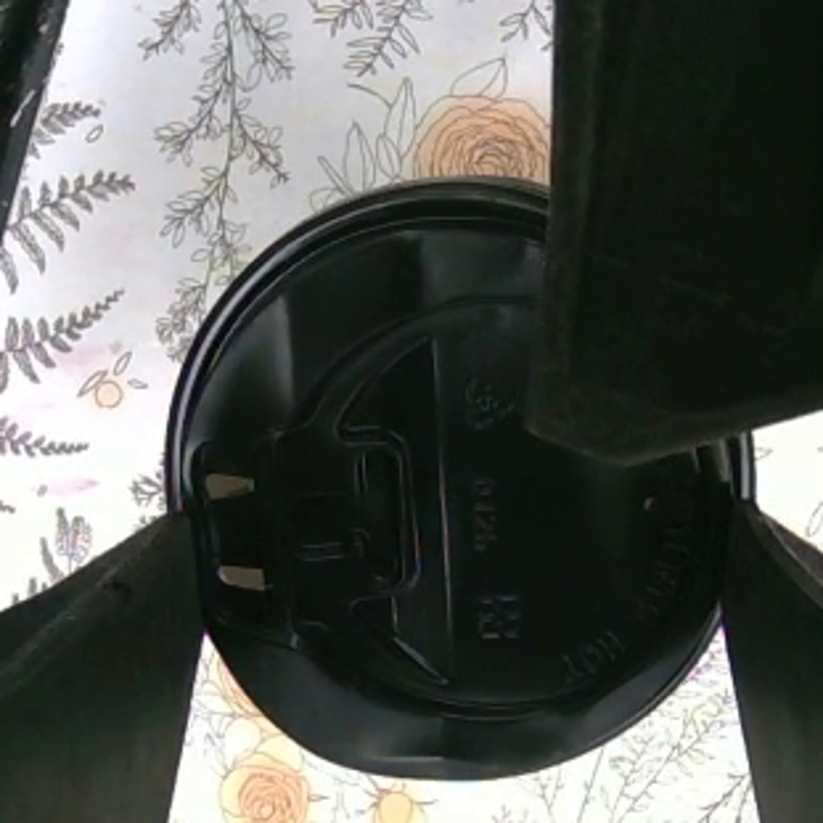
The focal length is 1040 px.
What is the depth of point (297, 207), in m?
0.270
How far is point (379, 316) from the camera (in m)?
0.144
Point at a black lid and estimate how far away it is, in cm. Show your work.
Position in the image: (443, 594)
Opposite edges: (254, 269), (623, 725)
Size in pixels = √((623 - 254)² + (725 - 269)²) = 587 px
Physical size ≈ 8.7 cm
Depth = focal length · physical size / size in pixels = 1040 · 8.7 / 587 = 15.4 cm
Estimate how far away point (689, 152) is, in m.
0.082
